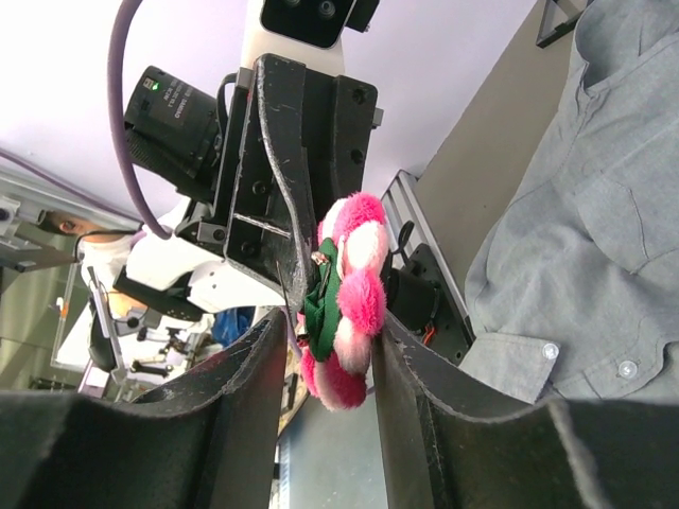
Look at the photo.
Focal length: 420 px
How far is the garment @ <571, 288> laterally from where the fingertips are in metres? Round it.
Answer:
right 0.18 m
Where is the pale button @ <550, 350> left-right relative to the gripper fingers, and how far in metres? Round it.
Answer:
right 0.16 m
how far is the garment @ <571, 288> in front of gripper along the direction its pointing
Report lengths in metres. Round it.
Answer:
0.10 m
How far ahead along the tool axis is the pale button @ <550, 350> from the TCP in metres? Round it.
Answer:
0.06 m
